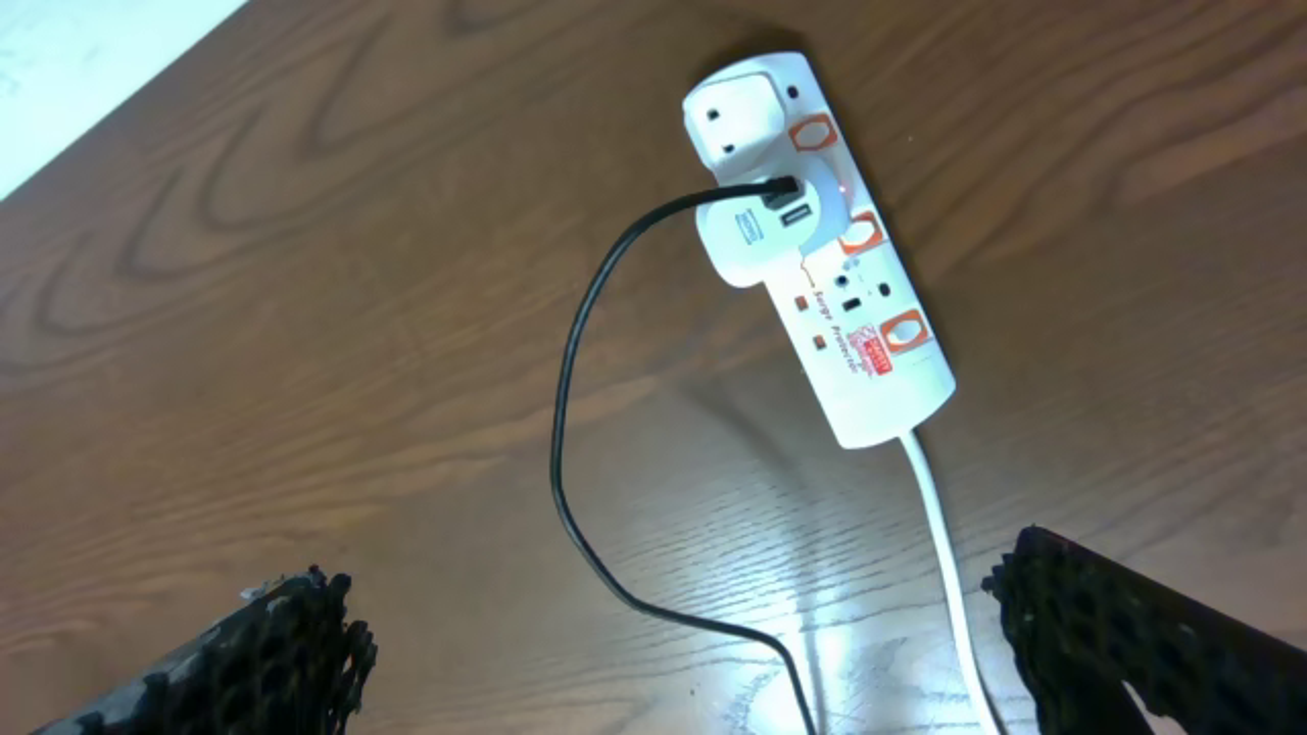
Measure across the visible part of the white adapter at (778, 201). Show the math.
Actual span: about 20.5 cm
Edges: (717, 72), (890, 437)
Apparent span = sqrt((890 - 717)^2 + (437 - 72)^2) = 404 px
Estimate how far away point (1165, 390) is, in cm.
32.3
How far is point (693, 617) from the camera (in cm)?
41.1
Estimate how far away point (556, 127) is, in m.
0.391
